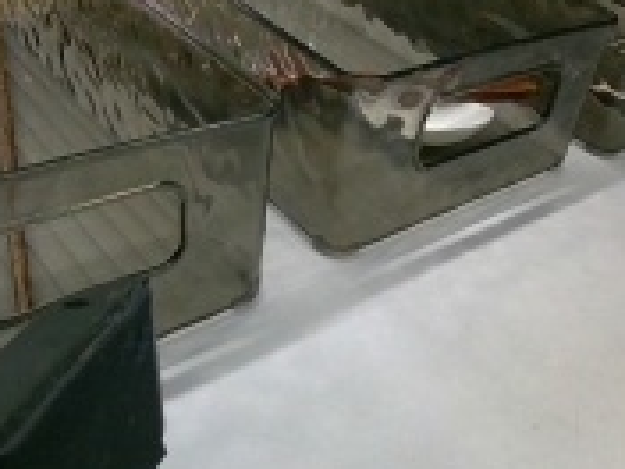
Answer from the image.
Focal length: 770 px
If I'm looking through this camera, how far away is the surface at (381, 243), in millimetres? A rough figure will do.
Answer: 311 millimeters
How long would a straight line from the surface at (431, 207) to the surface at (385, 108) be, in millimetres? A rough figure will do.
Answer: 67 millimeters
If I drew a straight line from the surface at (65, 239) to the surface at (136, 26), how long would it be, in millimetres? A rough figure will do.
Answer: 83 millimeters
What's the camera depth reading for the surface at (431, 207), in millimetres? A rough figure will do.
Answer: 319 millimeters
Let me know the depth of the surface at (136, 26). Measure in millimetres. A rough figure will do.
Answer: 296 millimeters
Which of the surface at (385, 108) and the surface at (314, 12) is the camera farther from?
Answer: the surface at (314, 12)
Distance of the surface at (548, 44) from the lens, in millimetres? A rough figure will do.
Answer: 303 millimeters
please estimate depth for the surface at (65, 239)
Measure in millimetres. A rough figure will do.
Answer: 291 millimeters
